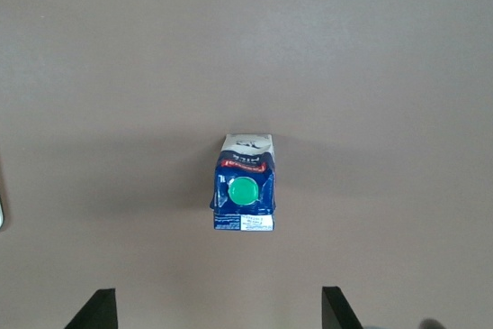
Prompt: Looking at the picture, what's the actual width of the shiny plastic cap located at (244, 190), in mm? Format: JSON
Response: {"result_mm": 35}

